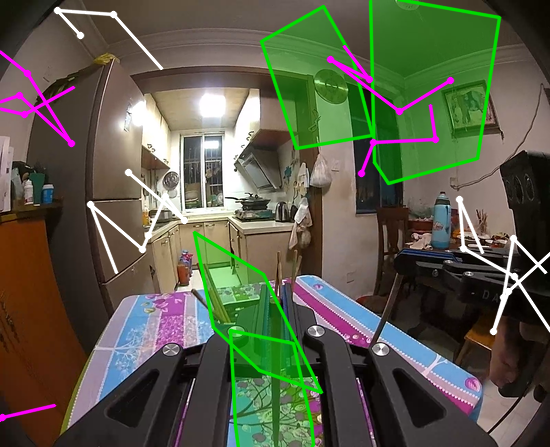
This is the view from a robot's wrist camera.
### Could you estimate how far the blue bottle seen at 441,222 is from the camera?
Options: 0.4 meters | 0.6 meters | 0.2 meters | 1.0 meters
1.0 meters

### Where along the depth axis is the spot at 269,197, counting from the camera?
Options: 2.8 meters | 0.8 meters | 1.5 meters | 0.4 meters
2.8 meters

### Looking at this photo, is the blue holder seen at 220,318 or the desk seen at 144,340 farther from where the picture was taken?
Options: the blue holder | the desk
the desk

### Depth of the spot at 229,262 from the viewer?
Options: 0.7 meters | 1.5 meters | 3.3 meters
3.3 meters

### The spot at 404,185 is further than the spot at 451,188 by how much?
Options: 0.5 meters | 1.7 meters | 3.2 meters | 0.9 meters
0.5 meters

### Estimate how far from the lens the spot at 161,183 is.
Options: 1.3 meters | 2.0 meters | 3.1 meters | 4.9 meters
3.1 meters

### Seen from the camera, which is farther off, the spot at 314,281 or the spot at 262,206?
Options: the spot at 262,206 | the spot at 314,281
the spot at 262,206

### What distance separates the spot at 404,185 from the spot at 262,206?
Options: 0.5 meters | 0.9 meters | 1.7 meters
1.7 meters

